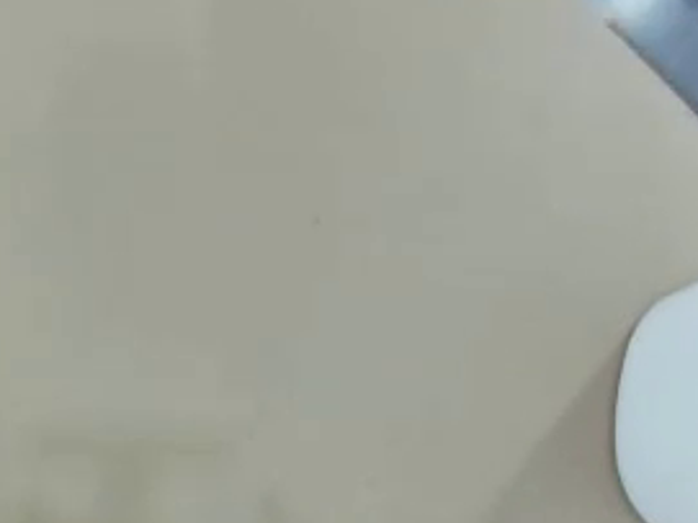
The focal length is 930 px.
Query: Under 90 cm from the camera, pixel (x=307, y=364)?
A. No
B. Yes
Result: B
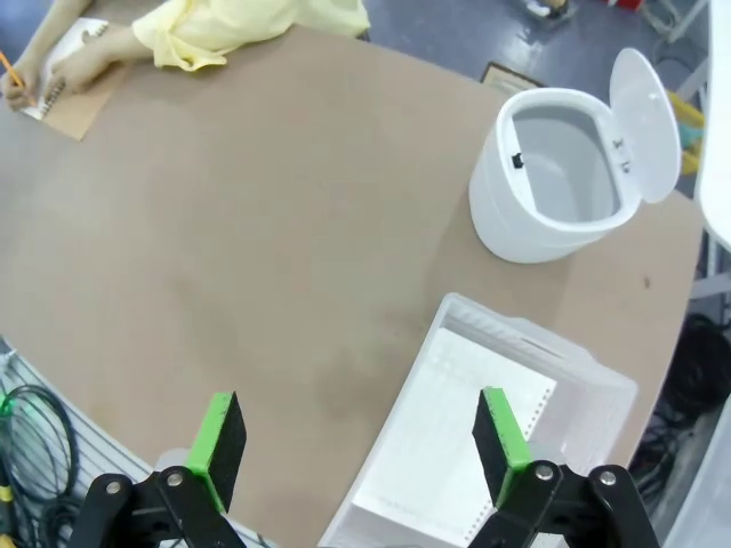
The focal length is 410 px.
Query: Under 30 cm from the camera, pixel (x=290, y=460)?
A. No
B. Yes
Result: A
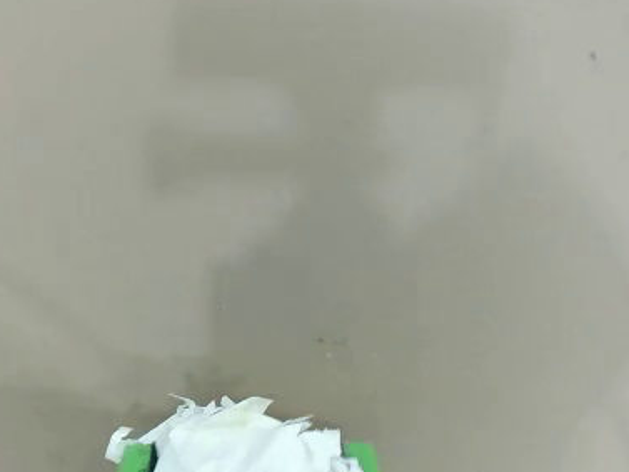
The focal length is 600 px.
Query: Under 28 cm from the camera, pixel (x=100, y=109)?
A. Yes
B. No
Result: A
